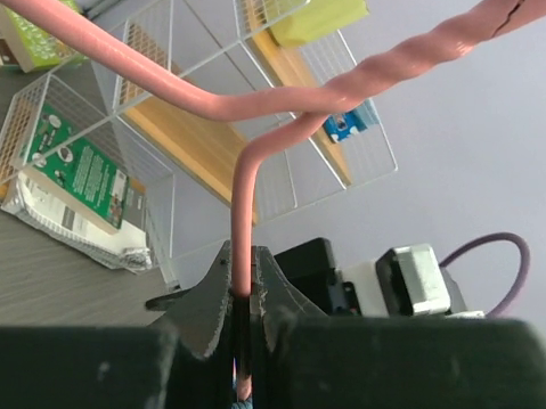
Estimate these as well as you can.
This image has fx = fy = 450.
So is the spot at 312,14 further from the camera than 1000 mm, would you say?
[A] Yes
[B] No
[B] No
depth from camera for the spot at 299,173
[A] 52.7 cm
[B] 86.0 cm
[B] 86.0 cm
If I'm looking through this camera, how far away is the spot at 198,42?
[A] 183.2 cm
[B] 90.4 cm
[B] 90.4 cm
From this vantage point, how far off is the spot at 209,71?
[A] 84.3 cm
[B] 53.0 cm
[A] 84.3 cm
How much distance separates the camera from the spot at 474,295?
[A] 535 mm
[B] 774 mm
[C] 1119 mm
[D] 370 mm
[B] 774 mm
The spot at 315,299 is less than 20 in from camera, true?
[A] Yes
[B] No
[A] Yes
